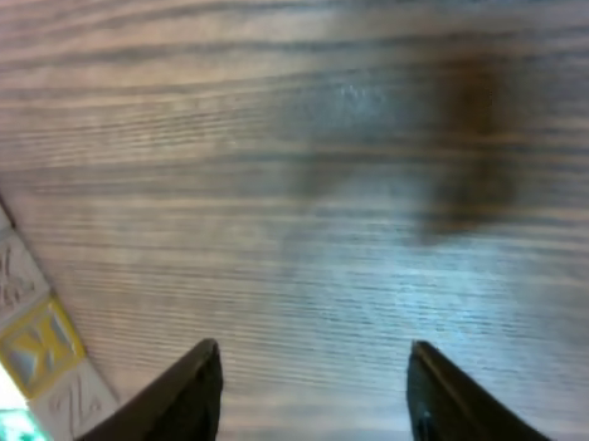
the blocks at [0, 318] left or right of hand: left
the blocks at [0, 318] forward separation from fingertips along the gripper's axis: 44 mm
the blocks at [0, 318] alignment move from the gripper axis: 112 mm to the left, then 24 mm down
